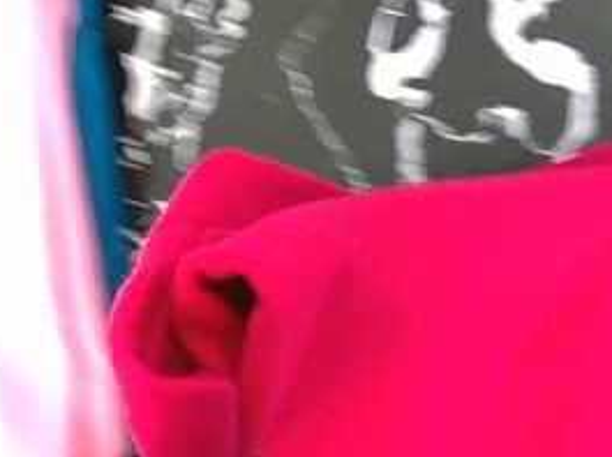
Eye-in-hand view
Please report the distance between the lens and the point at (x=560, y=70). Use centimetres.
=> Around 29.4 cm.
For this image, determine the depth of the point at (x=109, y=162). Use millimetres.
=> 313 mm.
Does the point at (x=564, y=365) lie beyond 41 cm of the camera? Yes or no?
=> no
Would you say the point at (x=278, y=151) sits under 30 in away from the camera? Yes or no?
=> yes
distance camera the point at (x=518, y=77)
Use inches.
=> The depth is 11.7 in.
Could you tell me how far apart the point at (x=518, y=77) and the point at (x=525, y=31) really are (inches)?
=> About 0.6 in, straight-line.
